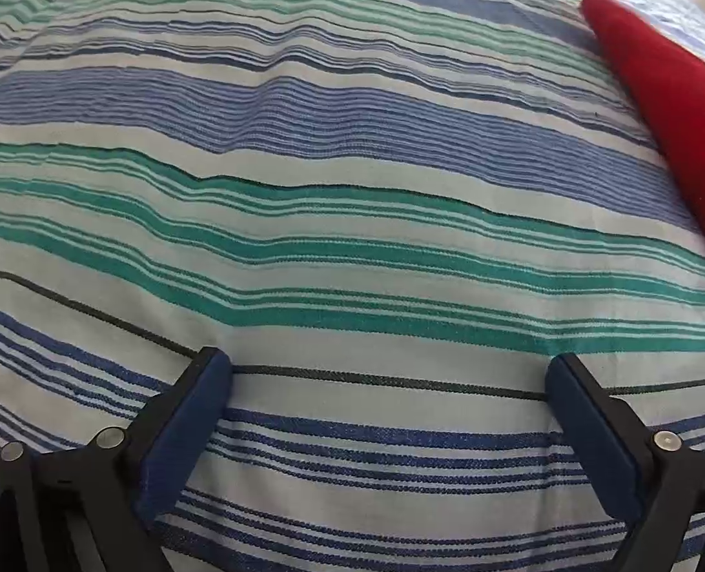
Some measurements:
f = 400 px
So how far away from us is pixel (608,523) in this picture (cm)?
The depth of pixel (608,523) is 7.5 centimeters.

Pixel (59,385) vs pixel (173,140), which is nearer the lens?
Of pixel (59,385) and pixel (173,140), the shallower in depth is pixel (59,385).

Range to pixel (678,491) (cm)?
Pixel (678,491) appears at a camera distance of 4.4 centimeters.

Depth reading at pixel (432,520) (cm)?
Relative to the camera, pixel (432,520) sits at a depth of 7.9 centimeters.

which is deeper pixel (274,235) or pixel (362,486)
As for pixel (274,235) and pixel (362,486), the farther away is pixel (274,235).

